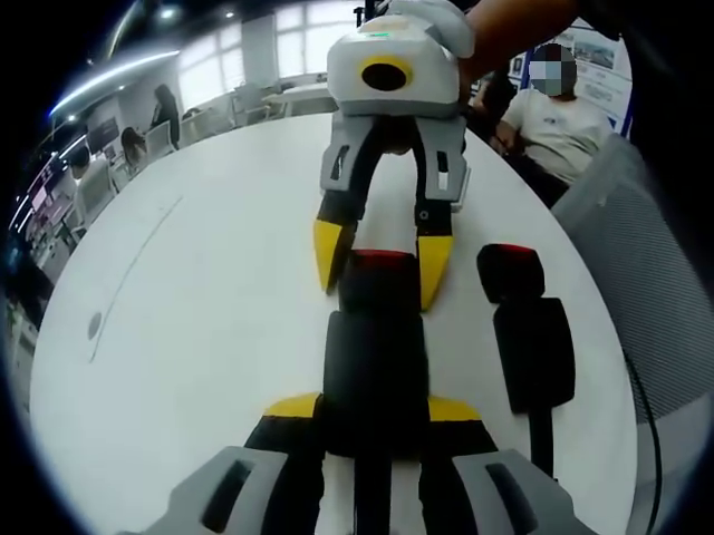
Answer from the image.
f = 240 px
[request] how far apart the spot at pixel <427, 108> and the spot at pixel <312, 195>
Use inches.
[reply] 6.5
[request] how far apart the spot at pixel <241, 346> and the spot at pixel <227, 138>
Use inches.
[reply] 24.9
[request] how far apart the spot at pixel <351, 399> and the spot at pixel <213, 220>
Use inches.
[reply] 10.0
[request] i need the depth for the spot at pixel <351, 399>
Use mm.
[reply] 93
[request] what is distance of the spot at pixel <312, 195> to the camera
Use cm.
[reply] 24.7
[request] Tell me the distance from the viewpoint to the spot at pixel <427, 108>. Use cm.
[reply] 11.8
